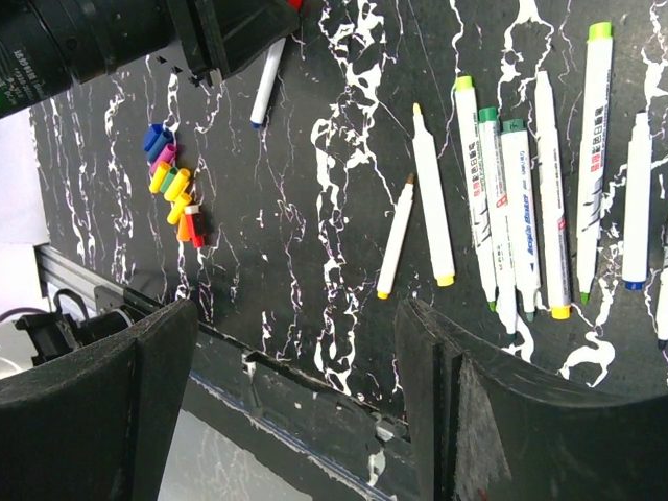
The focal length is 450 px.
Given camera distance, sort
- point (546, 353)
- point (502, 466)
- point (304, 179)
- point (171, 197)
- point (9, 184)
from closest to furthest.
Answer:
1. point (502, 466)
2. point (546, 353)
3. point (304, 179)
4. point (171, 197)
5. point (9, 184)

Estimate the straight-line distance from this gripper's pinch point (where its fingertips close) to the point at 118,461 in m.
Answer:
0.071

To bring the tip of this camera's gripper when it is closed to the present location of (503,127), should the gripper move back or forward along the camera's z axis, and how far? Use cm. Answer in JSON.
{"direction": "forward", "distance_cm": 9.6}

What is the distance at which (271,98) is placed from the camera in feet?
1.155

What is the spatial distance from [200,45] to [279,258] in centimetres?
18.2

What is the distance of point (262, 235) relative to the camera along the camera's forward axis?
1.284 ft

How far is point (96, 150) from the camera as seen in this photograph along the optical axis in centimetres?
55.0

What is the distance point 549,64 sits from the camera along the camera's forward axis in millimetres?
230

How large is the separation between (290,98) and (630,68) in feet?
0.705

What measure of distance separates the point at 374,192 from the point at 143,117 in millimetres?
293

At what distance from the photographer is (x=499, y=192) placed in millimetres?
251

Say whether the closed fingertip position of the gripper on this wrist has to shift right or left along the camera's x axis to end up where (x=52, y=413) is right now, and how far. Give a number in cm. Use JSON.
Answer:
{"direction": "left", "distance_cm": 3.0}

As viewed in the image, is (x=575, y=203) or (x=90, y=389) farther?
(x=575, y=203)

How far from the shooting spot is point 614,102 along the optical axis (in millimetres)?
217

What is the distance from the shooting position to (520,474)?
0.066m

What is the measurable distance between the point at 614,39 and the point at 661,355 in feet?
0.506

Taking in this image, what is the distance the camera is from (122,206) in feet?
1.762

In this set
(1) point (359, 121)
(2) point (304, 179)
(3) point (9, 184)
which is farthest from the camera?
(3) point (9, 184)

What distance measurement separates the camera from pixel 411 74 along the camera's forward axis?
0.910ft

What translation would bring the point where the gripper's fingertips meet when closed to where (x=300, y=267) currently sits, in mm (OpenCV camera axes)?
(-15, -5, 223)

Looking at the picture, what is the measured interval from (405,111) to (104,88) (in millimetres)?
389

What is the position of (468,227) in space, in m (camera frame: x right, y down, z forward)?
(0.081, -0.014, 0.276)

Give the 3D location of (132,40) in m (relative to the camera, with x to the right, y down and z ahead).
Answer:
(-0.106, -0.110, 0.232)

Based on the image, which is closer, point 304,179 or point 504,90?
point 504,90

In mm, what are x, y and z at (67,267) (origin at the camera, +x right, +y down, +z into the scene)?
(-420, 27, 695)

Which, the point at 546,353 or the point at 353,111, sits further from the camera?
the point at 353,111

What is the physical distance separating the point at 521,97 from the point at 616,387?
0.162 m
